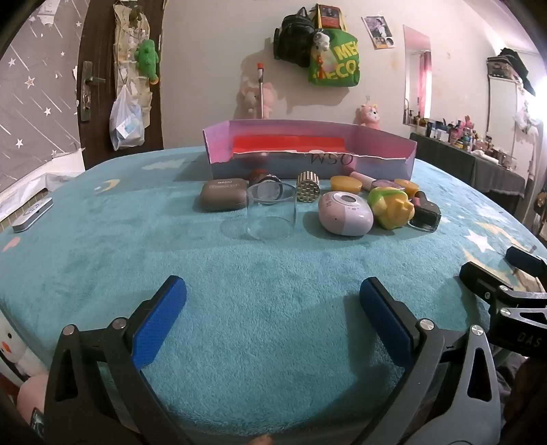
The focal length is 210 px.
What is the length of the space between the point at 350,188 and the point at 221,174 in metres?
0.155

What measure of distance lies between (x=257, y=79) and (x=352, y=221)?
126.5 centimetres

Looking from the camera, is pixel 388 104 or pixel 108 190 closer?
pixel 108 190

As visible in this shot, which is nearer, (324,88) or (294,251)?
(294,251)

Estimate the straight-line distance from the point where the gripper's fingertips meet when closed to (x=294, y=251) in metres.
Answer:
0.024

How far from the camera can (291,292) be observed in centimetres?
11.1

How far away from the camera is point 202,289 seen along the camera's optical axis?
111mm

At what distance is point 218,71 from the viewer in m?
1.056

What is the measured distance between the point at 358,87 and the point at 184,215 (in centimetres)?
144.6

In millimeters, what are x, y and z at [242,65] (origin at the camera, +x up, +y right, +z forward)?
(947, -183, 1050)

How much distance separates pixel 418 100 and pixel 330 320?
1802mm

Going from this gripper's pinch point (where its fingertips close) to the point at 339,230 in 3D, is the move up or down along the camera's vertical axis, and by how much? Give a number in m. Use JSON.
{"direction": "up", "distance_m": 0.026}

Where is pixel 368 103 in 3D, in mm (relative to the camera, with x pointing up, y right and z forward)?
(788, 664, 1182)

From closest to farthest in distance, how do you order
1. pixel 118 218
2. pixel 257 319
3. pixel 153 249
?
pixel 257 319 → pixel 153 249 → pixel 118 218

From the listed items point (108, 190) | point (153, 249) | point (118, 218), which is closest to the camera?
point (153, 249)

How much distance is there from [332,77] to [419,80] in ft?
2.734

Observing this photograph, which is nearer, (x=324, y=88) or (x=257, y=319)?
(x=257, y=319)

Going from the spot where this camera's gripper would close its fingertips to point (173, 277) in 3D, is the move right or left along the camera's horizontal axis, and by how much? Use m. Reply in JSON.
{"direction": "left", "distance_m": 0.051}

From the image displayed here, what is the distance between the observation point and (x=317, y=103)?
46.84 inches

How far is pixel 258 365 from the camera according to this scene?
0.241 feet

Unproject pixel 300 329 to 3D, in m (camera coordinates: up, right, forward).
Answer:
(-0.053, 0.014, 0.090)

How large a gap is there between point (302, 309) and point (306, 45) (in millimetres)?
1276

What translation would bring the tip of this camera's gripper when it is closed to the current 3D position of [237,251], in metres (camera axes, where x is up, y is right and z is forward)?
(0.012, -0.023, 0.013)

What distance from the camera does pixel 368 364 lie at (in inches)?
2.75

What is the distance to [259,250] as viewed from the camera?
0.474 feet

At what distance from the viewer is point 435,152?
103.0 cm

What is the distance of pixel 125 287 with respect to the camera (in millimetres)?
105
